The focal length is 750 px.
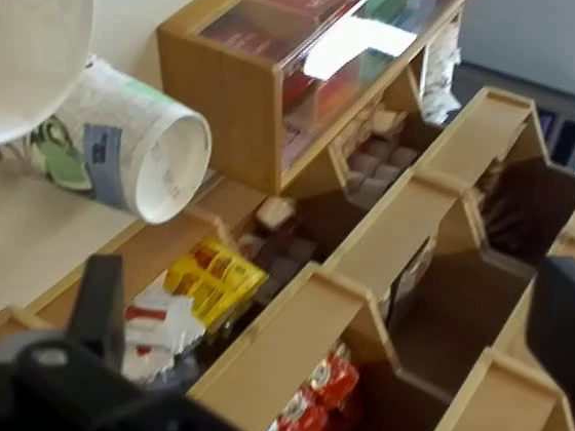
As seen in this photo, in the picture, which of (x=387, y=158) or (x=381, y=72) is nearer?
(x=381, y=72)

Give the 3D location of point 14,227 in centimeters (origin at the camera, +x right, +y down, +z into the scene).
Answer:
(-16.9, 0.7, 44.9)

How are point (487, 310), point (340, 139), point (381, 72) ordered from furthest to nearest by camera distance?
point (340, 139)
point (487, 310)
point (381, 72)

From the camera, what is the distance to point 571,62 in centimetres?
258.7

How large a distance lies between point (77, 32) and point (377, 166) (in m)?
0.562

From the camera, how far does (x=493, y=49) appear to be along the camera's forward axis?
8.877ft

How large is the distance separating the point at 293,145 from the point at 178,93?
0.290 ft

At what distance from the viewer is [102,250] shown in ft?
1.766

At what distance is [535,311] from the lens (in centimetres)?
16.7

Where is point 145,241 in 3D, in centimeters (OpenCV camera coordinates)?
(-10.7, 2.0, 55.6)

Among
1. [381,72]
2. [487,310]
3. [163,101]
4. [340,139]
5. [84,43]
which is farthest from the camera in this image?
[340,139]

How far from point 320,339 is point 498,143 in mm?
301

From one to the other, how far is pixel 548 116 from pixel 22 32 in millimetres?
2538

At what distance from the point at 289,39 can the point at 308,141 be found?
8.7 cm

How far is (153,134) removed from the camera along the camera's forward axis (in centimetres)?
34.3

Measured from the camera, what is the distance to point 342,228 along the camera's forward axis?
2.412ft

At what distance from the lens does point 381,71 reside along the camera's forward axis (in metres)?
0.630

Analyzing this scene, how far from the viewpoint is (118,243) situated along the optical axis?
546 millimetres

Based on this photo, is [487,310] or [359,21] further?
[487,310]

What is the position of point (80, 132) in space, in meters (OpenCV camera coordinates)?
(-0.099, -0.040, 0.351)

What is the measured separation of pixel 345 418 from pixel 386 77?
27.4 centimetres

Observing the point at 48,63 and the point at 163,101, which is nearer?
the point at 48,63

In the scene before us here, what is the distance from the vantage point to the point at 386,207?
2.039 ft
